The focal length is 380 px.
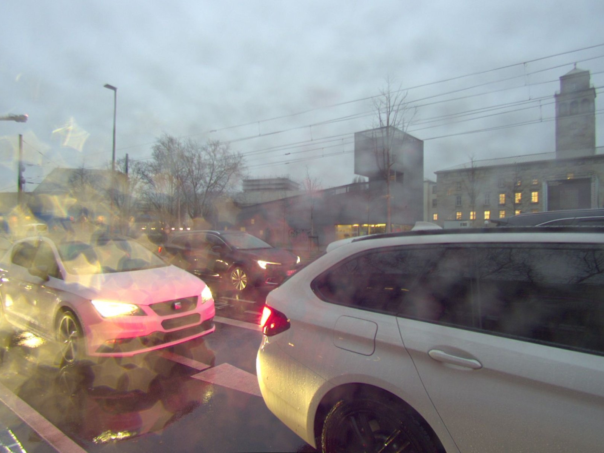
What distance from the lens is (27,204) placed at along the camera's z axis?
28.9m

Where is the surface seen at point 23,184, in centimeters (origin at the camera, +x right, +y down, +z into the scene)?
(-2457, -359, 3192)

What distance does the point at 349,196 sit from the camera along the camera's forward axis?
46227 mm

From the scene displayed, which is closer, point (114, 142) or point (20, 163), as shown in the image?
point (114, 142)

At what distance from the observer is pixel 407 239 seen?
2120mm

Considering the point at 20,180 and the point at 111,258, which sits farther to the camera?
the point at 20,180

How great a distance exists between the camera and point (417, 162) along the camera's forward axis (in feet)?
160

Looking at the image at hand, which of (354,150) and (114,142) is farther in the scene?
(354,150)

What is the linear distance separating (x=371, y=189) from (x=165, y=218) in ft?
112

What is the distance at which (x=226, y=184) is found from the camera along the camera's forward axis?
7656 centimetres

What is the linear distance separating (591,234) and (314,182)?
2470 cm

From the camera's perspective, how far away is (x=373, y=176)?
4810 centimetres

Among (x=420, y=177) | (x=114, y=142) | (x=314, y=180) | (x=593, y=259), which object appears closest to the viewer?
(x=593, y=259)

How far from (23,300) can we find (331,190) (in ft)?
144

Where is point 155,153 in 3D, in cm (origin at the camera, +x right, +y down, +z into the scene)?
(-2522, -1230, 6353)

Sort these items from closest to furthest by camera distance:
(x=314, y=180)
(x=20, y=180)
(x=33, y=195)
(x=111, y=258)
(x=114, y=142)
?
(x=111, y=258) → (x=114, y=142) → (x=314, y=180) → (x=33, y=195) → (x=20, y=180)

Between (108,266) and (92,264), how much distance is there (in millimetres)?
982

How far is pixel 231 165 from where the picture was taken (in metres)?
77.3

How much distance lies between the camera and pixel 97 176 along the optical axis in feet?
229

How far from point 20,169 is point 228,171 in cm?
4475

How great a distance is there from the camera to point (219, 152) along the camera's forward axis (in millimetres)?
78724

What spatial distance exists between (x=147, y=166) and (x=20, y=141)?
29.3 meters

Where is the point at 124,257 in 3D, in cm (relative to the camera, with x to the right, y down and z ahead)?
(-294, 50, 610)
